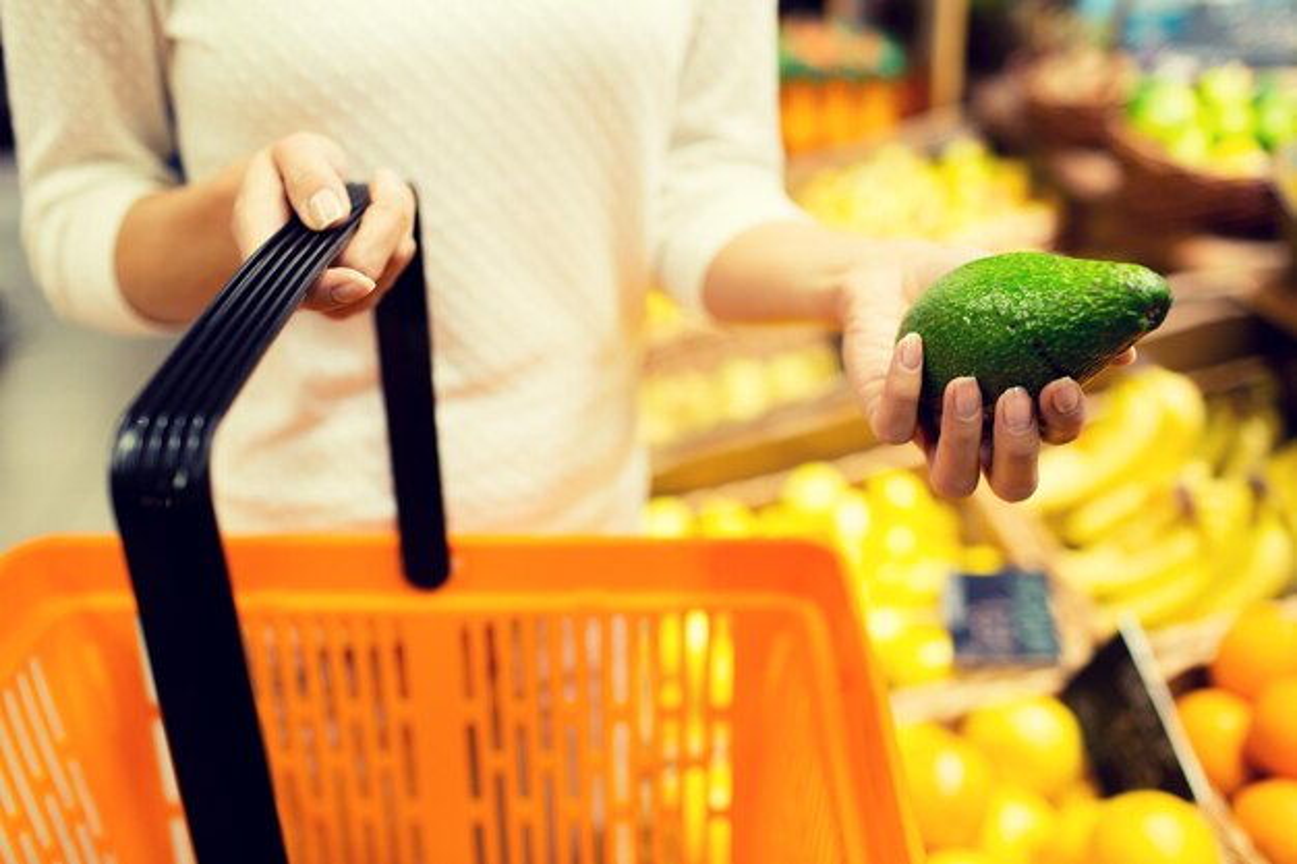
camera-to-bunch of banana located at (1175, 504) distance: 126 cm
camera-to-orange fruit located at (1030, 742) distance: 98 cm
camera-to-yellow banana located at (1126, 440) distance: 131 cm
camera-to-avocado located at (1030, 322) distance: 71 cm
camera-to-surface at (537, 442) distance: 91 cm
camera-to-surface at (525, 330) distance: 90 cm
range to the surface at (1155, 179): 138 cm
